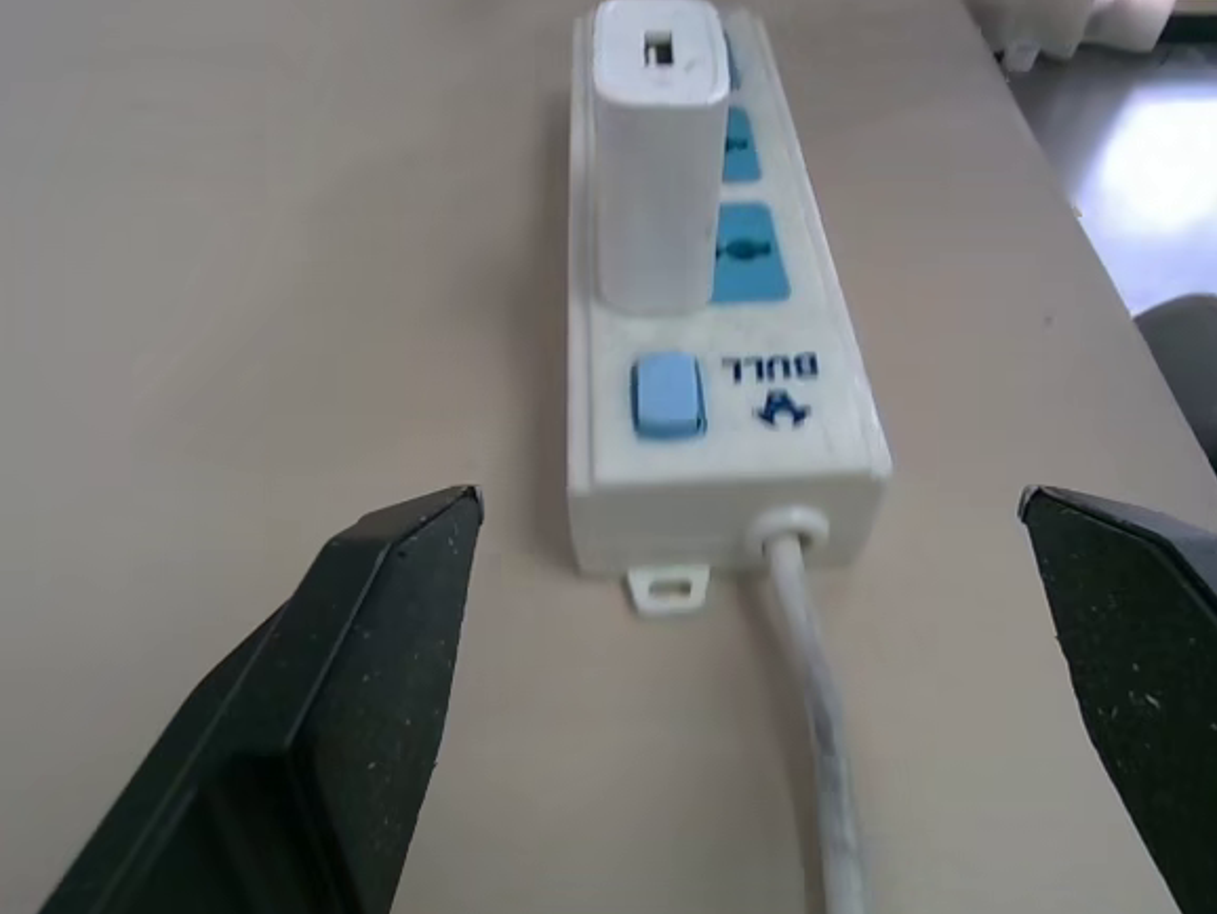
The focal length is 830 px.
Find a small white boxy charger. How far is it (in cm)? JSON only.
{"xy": [662, 150], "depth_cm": 13.6}
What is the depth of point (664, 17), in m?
0.14
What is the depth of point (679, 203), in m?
0.14
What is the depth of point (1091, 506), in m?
0.09
